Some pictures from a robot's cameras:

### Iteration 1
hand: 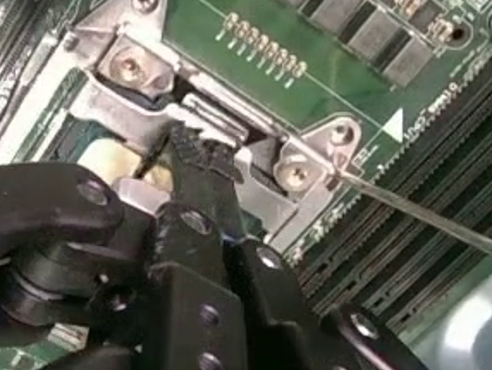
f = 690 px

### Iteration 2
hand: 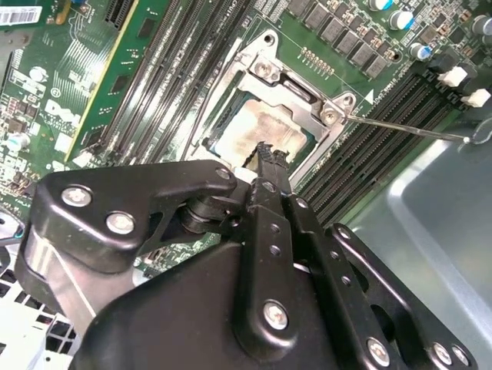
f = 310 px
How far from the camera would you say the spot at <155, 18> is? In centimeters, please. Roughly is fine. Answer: In this image, the depth of the spot at <155, 18> is roughly 14 cm.
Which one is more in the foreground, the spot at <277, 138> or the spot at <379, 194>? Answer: Comparing the spot at <277, 138> with the spot at <379, 194>, the nearer to the camera is the spot at <277, 138>.
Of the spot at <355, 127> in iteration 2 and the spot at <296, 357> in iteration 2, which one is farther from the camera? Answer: Of the pair the spot at <296, 357> in iteration 2 and the spot at <355, 127> in iteration 2, the one farther out is the spot at <355, 127> in iteration 2.
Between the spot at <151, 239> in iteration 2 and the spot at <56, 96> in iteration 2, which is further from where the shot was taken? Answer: From the camera's viewpoint, the farther of the spot at <56, 96> in iteration 2 and the spot at <151, 239> in iteration 2 is the spot at <56, 96> in iteration 2.
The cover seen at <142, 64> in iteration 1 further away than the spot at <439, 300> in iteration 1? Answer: no
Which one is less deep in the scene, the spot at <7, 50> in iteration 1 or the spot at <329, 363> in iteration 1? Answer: Weighing the spot at <7, 50> in iteration 1 against the spot at <329, 363> in iteration 1 for camera distance, the nearer is the spot at <329, 363> in iteration 1.
